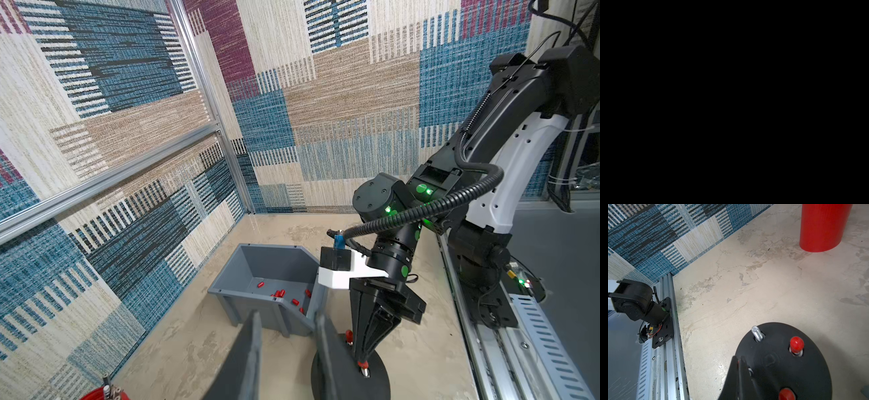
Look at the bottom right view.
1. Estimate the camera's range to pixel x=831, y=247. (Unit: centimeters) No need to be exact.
30
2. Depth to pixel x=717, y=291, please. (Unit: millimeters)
385
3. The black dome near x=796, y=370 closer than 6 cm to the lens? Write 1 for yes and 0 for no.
0
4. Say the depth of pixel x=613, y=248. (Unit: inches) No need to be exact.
19
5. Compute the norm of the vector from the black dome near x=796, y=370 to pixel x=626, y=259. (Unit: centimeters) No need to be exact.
75
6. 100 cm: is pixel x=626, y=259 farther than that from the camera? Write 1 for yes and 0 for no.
0
